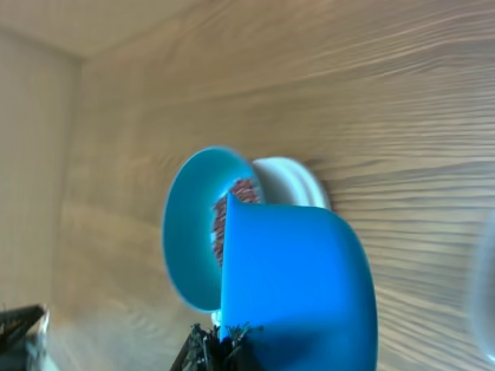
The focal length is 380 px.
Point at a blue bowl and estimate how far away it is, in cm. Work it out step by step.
Location: (215, 167)
Edges: (178, 291), (233, 151)
Size in the image = sqrt((233 - 178)**2 + (291 - 151)**2) = 150 px
Physical size ~ 16.3 cm
Depth = focal length * physical size / size in the image = 380 * 16.3 / 150 = 41.3 cm
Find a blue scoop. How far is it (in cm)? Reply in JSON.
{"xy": [297, 278], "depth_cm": 11.1}
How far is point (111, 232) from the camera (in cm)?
79.3
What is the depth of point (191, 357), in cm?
7.6
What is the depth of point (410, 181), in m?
0.340
